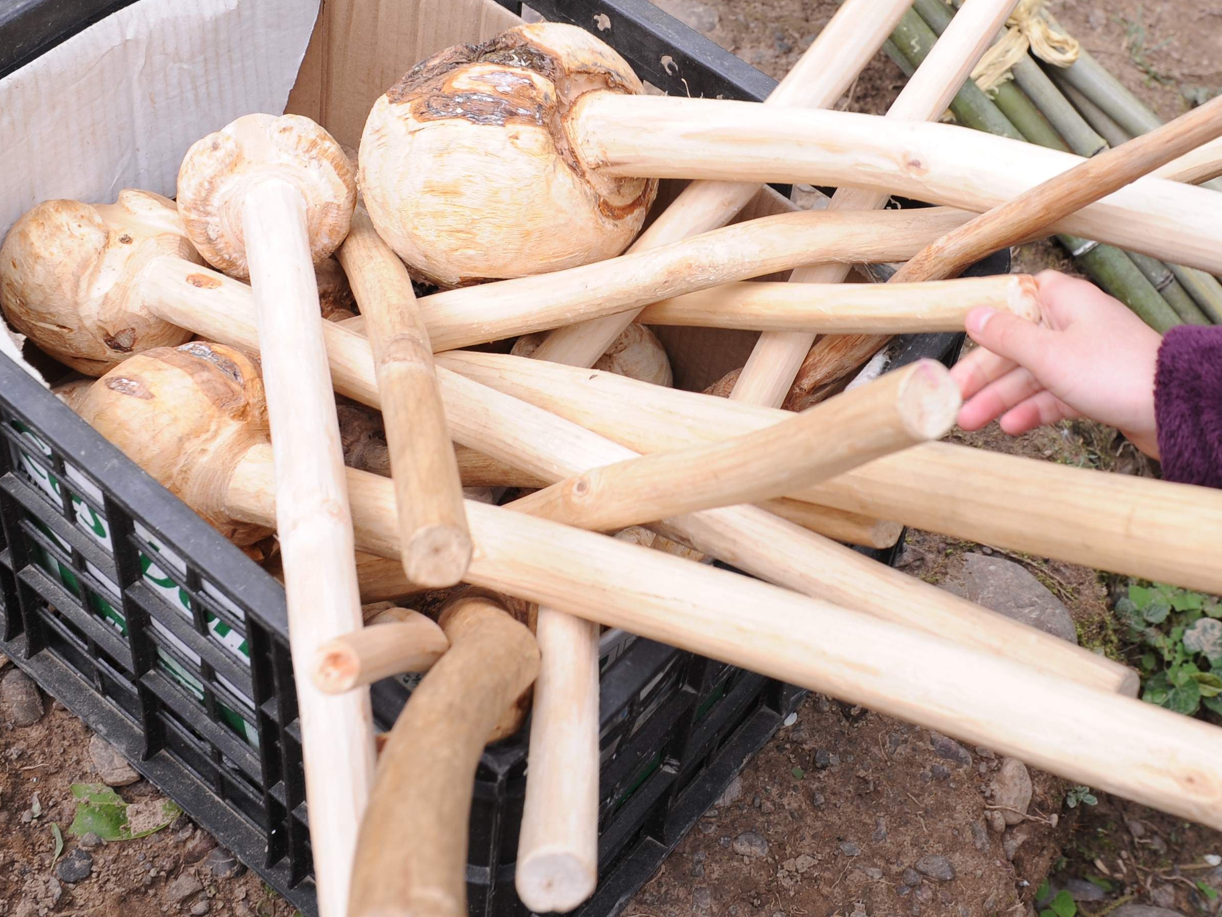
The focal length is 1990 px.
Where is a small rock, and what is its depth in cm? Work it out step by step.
Pixel: (1012, 594)
Endpoints: (960, 568), (1077, 631)
Apparent size = √((1077 − 960)² + (631 − 568)²) = 133 px
Physical size ≈ 8.0 cm
Distance from the camera = focal length × physical size / apparent size = 1990 × 8.0 / 133 = 119.7 cm
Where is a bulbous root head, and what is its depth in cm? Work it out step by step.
Pixel: (498, 159)
Endpoints: (368, 211), (640, 89)
Apparent size = √((640 − 368)² + (211 − 89)²) = 298 px
Physical size ≈ 14.0 cm
Distance from the camera = focal length × physical size / apparent size = 1990 × 14.0 / 298 = 93.5 cm
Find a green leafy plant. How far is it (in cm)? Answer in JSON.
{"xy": [1201, 648], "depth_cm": 123.3}
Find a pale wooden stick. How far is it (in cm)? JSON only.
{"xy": [1121, 215], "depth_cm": 87.4}
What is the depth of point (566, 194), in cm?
92.8
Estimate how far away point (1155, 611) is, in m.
1.246
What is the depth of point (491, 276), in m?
0.941
